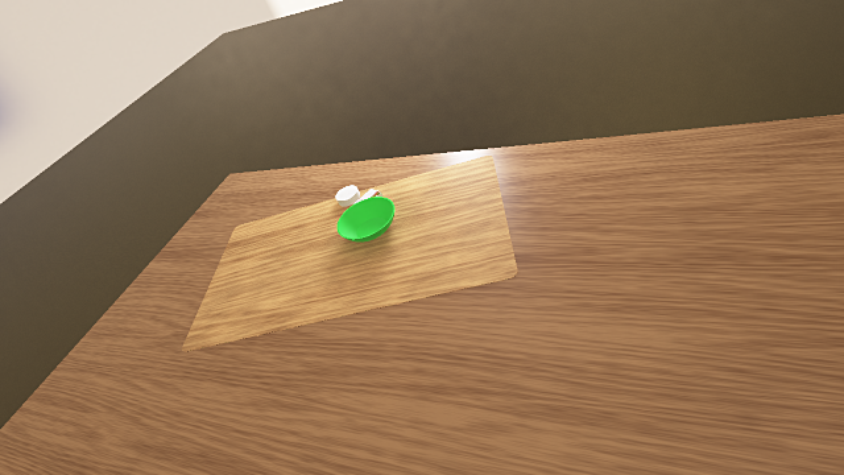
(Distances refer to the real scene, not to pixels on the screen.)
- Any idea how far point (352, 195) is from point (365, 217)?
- 82 millimetres
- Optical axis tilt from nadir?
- 51 deg
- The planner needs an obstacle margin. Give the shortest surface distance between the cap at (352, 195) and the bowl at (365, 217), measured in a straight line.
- 60 millimetres
